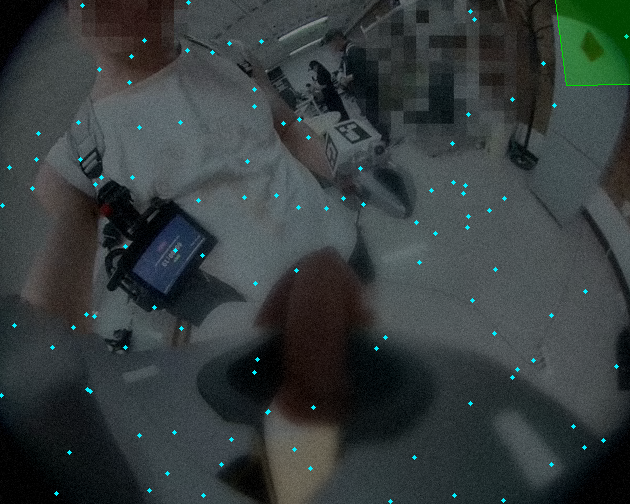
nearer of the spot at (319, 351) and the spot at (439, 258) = The spot at (319, 351).
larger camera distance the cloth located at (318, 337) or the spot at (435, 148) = The spot at (435, 148).
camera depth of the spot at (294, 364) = 7.8cm.
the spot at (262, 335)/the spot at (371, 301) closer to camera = The spot at (262, 335).
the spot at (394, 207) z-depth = 20.4cm.
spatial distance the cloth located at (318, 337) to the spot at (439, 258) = 131.2cm.
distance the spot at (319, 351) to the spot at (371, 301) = 119.3cm.
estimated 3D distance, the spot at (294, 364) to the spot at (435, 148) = 237.0cm.
